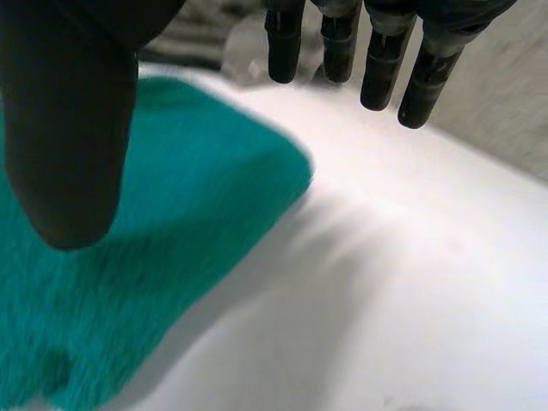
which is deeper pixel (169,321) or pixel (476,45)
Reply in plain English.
In terms of distance to the camera, between pixel (169,321) and pixel (476,45) the larger belongs to pixel (476,45).
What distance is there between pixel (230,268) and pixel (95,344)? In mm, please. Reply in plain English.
A straight line from pixel (230,268) to pixel (95,344) would be 76 millimetres long.
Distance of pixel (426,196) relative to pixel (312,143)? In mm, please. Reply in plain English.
Straight-line distance, pixel (312,143) to pixel (426,196): 130 millimetres.
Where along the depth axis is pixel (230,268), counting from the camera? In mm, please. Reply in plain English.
The distance from the camera to pixel (230,268) is 191 millimetres.
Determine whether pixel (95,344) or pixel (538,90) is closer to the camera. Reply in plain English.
Of pixel (95,344) and pixel (538,90), the lower depth value goes to pixel (95,344).
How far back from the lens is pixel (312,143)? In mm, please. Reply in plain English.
Along the camera's viewing axis, pixel (312,143) is 372 millimetres out.
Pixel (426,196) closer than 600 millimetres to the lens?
Yes
